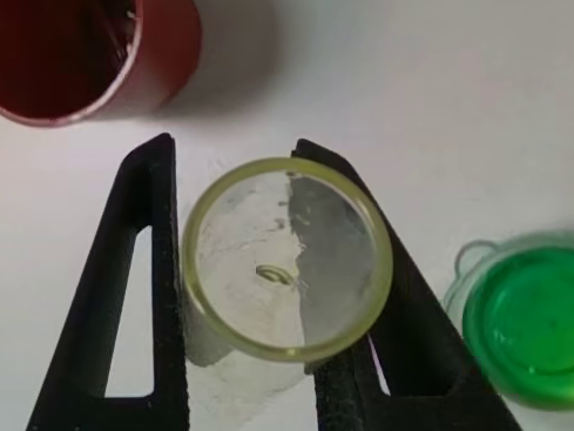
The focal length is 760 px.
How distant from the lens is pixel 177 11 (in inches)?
12.26

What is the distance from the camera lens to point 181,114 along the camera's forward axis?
14.27 inches

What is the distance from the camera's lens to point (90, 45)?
0.36 metres

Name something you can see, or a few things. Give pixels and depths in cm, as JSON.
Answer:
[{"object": "red cup", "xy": [63, 13], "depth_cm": 34.1}]

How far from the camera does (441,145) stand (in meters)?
0.34

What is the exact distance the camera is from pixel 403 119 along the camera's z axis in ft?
1.12

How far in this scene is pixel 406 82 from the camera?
13.43 inches

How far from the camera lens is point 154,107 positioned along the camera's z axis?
34.5 centimetres

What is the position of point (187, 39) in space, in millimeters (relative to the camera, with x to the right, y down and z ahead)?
(-45, -78, 330)

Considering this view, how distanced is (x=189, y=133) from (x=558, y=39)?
0.540 feet

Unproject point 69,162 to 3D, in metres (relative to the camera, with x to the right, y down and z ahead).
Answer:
(-0.111, -0.027, 0.375)

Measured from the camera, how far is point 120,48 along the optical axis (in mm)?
364

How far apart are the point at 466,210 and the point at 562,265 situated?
0.04 meters

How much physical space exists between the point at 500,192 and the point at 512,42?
63mm
